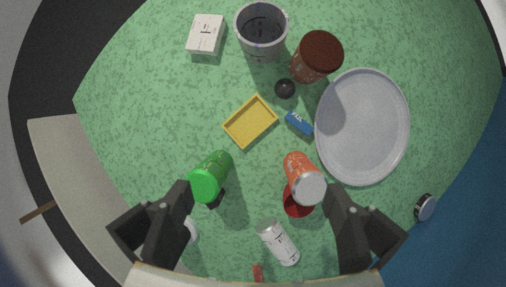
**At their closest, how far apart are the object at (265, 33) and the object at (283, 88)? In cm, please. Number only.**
4.1

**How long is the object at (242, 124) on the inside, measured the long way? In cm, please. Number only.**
8.4

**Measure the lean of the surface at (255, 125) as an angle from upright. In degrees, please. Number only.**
90

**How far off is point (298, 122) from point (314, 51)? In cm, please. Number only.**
14.1

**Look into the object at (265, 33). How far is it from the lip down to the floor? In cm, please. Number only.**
9.9

